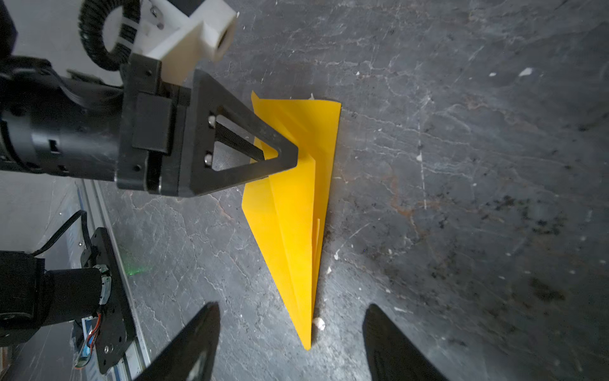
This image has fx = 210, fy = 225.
* **lens-to-pixel 139,202 distance:** 13.2 in
* **camera depth of the paper plane seen at 297,204:** 7.5 in
* **pixel 87,254 camera range:** 13.7 in
* **depth order pixel 453,163 vs pixel 397,359 - farther:** pixel 453,163
